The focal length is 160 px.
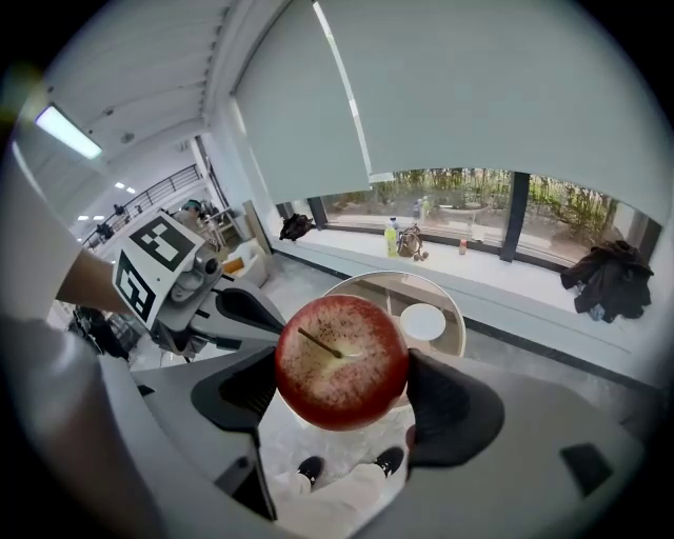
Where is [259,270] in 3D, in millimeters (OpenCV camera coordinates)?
(-1063, 4, 1995)

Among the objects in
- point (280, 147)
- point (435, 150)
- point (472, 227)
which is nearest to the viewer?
point (435, 150)

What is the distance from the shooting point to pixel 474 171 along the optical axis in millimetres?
686

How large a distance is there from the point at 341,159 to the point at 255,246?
5.543 ft

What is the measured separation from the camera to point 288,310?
1.535 metres

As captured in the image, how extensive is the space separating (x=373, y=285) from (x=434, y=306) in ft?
1.049

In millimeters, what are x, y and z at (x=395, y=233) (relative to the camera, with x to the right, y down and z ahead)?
(357, -233, 967)

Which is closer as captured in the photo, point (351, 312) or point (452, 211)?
point (351, 312)

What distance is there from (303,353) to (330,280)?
168.3cm

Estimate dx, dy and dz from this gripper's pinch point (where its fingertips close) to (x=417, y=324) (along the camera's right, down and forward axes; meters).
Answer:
(0.288, 0.145, 0.415)

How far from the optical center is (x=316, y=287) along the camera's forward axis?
1709mm

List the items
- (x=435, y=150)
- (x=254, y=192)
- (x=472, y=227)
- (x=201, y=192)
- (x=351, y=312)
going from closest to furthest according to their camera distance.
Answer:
(x=351, y=312)
(x=435, y=150)
(x=472, y=227)
(x=254, y=192)
(x=201, y=192)

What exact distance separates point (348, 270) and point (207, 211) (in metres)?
8.263

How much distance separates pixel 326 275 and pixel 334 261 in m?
0.319

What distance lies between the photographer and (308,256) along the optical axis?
194.5cm

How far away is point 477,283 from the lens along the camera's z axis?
67.7 centimetres

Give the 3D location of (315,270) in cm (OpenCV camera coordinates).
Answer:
(-30.5, 0.4, 201.5)

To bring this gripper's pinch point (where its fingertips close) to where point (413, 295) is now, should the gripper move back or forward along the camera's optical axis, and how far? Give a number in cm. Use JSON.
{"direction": "forward", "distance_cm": 57.1}

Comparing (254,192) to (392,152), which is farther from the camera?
(254,192)

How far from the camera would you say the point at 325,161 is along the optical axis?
3.880 ft

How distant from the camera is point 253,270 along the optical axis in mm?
1905

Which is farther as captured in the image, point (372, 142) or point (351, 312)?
point (372, 142)

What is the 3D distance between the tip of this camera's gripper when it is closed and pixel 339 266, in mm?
1467

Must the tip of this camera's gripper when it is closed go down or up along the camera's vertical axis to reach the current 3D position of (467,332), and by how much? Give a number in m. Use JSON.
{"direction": "down", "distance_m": 0.365}

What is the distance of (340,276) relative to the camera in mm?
1683

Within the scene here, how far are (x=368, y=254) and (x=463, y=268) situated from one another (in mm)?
642

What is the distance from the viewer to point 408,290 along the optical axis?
0.714 metres
